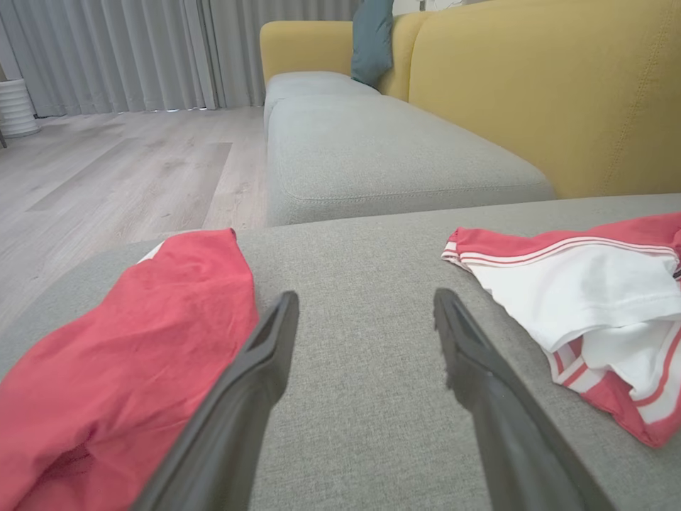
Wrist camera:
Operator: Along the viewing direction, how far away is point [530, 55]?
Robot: roughly 30.1 inches
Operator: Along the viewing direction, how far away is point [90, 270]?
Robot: roughly 14.7 inches
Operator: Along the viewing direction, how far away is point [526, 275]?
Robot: roughly 10.0 inches
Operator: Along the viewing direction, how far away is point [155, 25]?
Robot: roughly 119.8 inches
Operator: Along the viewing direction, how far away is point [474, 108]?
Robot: roughly 39.5 inches
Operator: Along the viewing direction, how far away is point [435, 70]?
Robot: roughly 49.4 inches
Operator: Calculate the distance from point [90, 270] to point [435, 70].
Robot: roughly 50.0 inches
